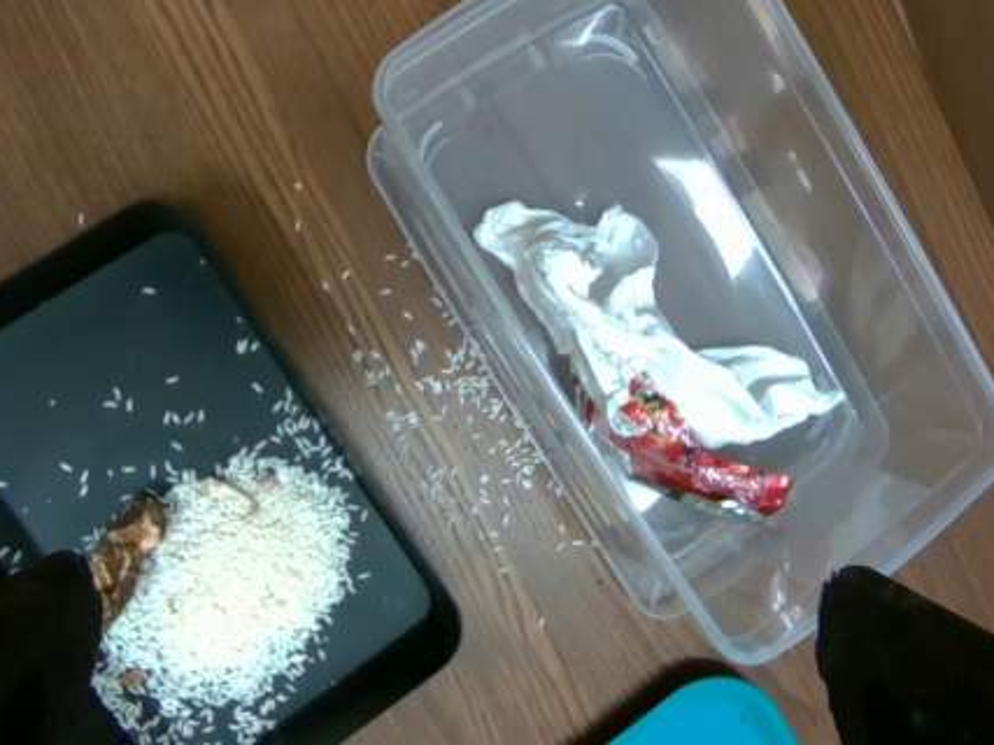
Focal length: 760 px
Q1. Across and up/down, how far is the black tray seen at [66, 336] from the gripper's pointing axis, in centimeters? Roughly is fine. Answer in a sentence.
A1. In gripper coordinates, pointing the fingers straight at the black tray seen at [66, 336] calls for a shift of 20 cm left and 10 cm down.

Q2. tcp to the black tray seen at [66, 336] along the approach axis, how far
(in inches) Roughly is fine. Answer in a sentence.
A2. To be level with the black tray seen at [66, 336], the gripper must still advance 10 in.

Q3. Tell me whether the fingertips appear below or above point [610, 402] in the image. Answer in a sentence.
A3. In the image, the fingertips are below point [610, 402].

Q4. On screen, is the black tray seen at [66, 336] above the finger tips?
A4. Yes.

